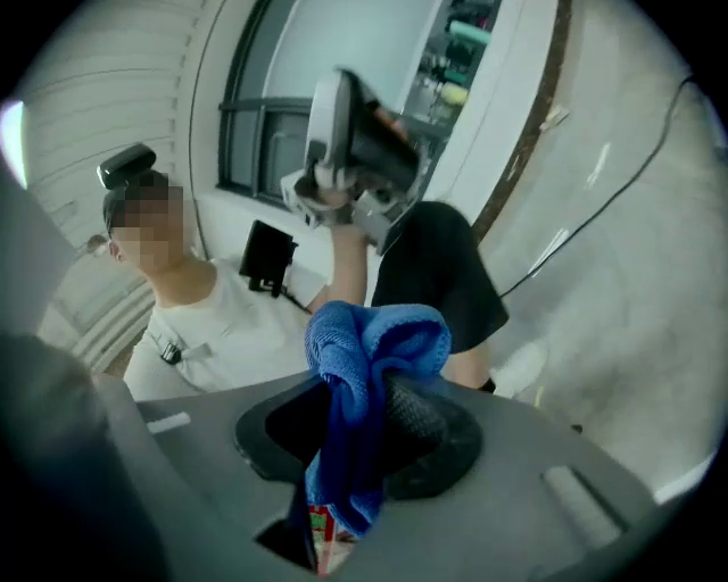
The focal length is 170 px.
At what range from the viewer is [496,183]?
2.060 feet

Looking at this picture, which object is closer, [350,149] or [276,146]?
[350,149]

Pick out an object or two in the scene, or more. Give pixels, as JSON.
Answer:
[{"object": "cloth", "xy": [370, 341]}]

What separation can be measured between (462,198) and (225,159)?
2310 mm

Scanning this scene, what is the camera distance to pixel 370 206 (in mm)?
157

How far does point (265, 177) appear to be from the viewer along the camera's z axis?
136.0 cm

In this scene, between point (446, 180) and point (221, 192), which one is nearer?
point (446, 180)

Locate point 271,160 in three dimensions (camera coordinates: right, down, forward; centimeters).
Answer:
(-81.8, -114.3, 125.8)

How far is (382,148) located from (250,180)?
2044 mm

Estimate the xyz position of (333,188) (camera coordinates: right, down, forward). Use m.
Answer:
(-0.028, -0.099, 0.159)

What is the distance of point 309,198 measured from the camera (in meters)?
0.170

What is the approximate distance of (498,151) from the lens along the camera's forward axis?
0.550m

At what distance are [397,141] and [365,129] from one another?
0.100 feet

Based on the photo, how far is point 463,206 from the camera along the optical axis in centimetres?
75.9

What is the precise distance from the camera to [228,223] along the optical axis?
1395mm

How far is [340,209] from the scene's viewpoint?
0.173 meters

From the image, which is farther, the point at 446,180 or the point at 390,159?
the point at 446,180

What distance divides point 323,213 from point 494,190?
36.07 inches
